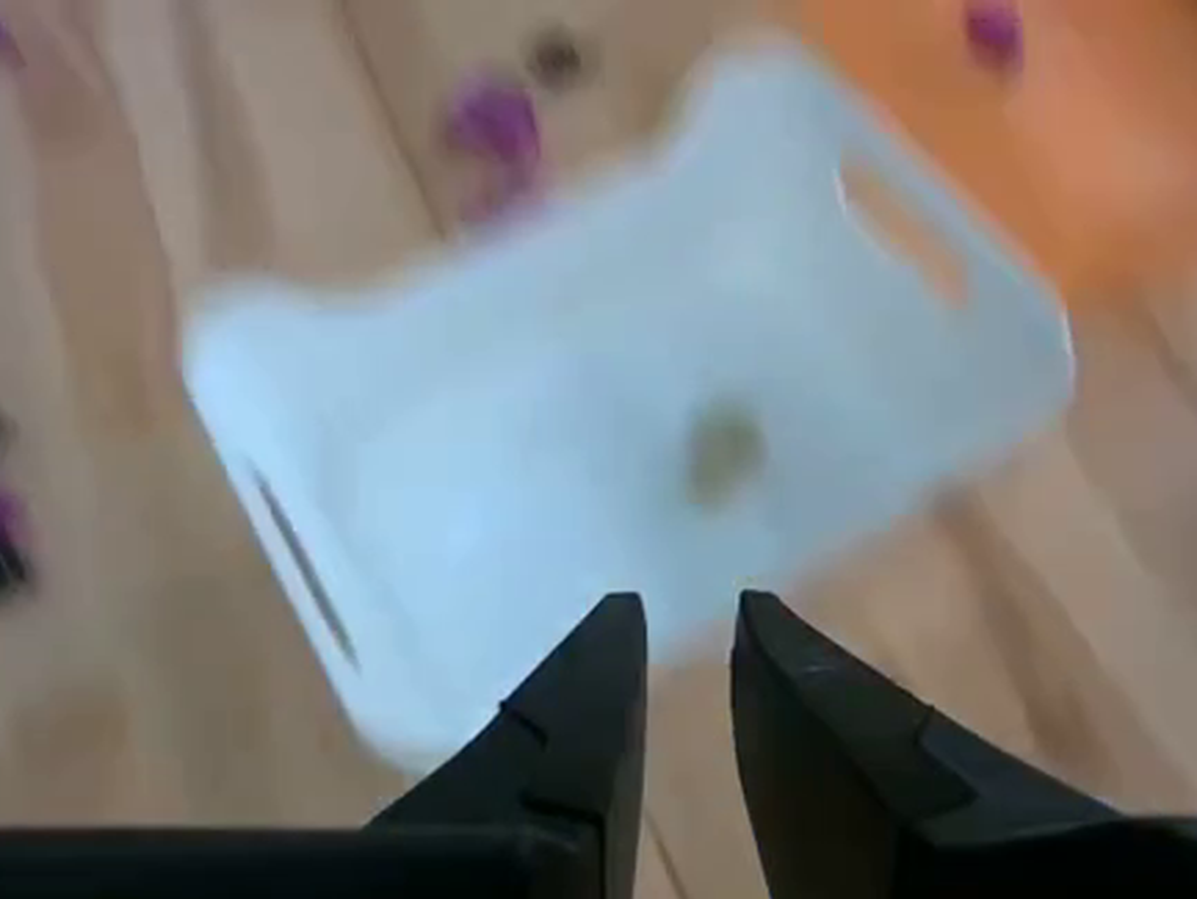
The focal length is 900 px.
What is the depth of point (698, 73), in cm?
36.8
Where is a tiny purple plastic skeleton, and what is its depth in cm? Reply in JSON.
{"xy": [493, 120], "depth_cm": 35.0}
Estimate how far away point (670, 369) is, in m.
0.307
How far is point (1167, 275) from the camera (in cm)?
32.3
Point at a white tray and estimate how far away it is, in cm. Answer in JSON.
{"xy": [659, 396], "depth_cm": 30.3}
